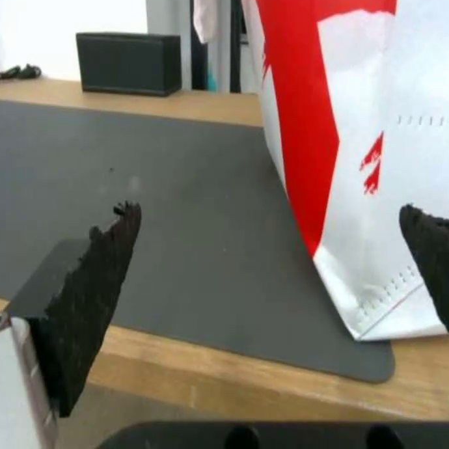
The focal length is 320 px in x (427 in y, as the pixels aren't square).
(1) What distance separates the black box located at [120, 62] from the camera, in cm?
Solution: I'd estimate 70.7 centimeters.
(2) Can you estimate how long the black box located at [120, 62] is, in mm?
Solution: I'd put the black box located at [120, 62] at 228 millimeters.
